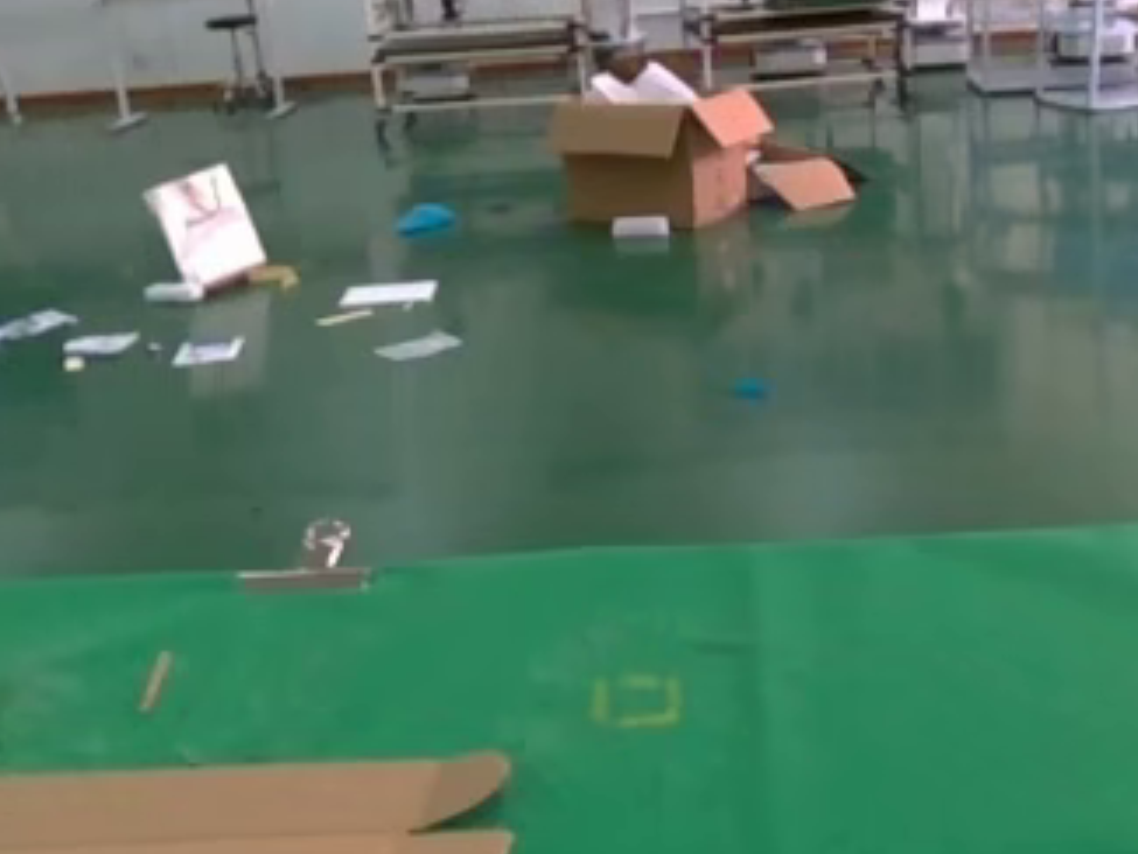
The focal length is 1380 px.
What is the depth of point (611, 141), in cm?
441.3
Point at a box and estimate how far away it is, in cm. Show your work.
Position in the image: (635, 159)
Edge pixels: (566, 166), (748, 157)
Span in pixels = sqrt((748 - 566)^2 + (166 - 157)^2) = 182 px
Real span ≈ 60.4 cm
Depth = focal length * real span / span in pixels = 1380 * 60.4 / 182 = 458.0 cm
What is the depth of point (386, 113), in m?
6.796
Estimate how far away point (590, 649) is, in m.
0.676
